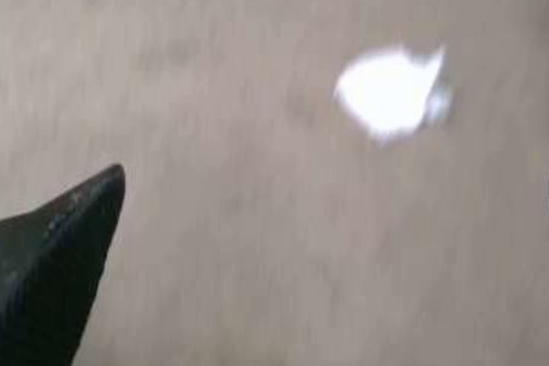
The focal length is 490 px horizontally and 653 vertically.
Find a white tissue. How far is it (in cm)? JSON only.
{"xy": [394, 92], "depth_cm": 55.3}
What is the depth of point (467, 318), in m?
0.383
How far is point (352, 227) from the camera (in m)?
0.440
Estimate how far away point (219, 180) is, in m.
0.477
